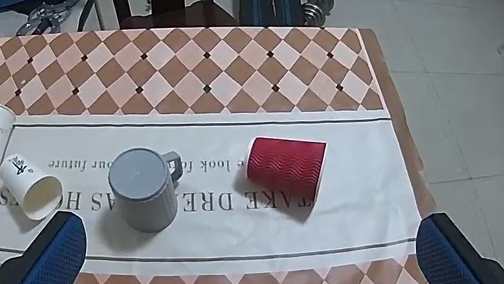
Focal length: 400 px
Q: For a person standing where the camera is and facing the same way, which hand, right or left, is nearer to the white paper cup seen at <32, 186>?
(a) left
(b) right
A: (a) left
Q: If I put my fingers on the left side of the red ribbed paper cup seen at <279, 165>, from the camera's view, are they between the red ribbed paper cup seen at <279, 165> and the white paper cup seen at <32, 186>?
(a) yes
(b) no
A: (a) yes
